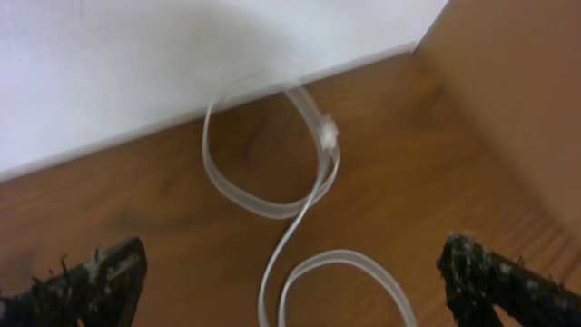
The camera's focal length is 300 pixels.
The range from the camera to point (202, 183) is 263 millimeters.
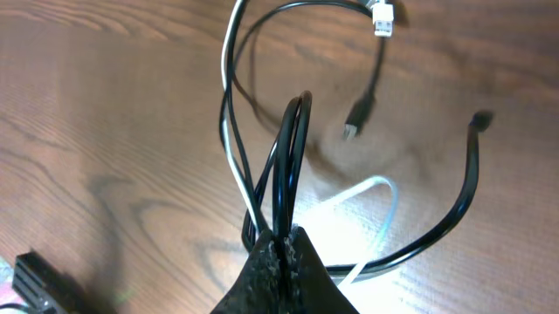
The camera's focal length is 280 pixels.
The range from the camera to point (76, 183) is 420 millimeters.
